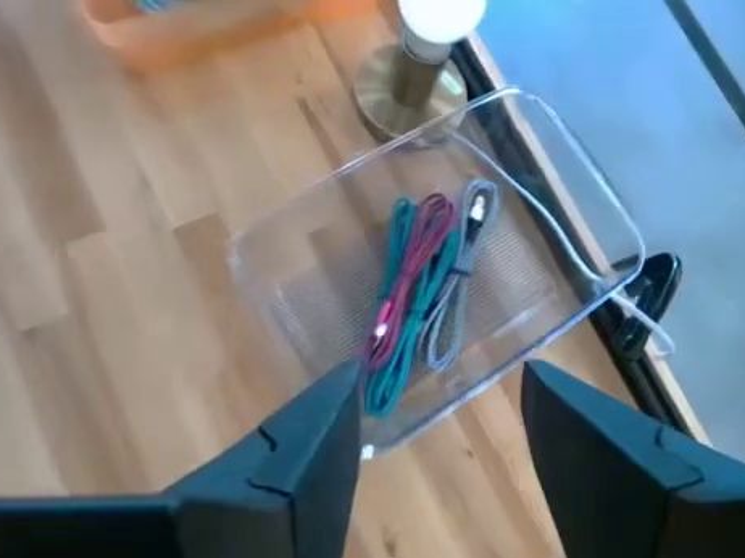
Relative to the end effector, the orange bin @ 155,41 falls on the left.
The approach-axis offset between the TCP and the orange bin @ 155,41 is 36.3 centimetres.
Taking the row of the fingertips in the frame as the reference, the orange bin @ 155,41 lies above it.
